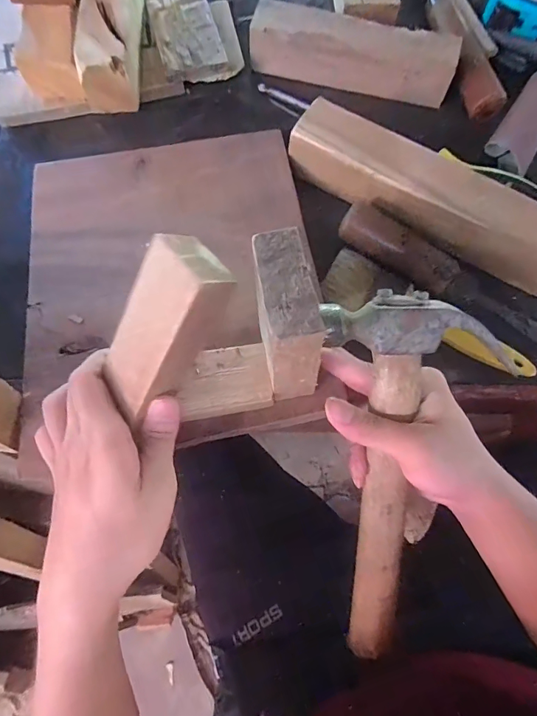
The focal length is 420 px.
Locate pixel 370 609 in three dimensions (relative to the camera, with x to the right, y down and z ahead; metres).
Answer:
(0.077, 0.189, 0.317)

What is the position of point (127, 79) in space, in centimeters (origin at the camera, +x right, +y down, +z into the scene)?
(-12.2, -24.2, 36.6)

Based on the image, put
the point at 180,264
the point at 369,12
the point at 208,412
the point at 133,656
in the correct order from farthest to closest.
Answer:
the point at 133,656 > the point at 369,12 > the point at 208,412 > the point at 180,264

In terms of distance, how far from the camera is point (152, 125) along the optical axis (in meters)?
0.41

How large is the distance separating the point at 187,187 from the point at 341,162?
13.1 cm

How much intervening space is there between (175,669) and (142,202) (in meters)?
0.90

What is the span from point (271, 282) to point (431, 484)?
0.518ft

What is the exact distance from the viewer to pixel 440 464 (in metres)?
0.25

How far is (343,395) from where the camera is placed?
305 millimetres

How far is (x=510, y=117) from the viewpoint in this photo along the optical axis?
15.29 inches

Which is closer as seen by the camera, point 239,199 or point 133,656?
point 239,199

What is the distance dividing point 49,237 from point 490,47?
0.44 m

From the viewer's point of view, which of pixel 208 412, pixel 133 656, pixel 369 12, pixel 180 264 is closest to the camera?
pixel 180 264

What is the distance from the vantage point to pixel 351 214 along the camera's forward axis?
1.117ft

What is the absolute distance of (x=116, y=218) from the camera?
0.34 meters

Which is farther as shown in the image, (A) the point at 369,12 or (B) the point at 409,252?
(A) the point at 369,12

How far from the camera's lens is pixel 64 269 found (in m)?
0.33

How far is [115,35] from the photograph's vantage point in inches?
14.28

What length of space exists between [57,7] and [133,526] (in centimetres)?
44.7

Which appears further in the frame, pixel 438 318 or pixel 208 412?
pixel 208 412

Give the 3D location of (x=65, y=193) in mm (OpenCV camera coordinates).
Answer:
(-166, -135, 344)

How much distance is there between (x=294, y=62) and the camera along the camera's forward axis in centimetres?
40.3

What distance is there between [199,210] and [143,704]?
3.009 feet
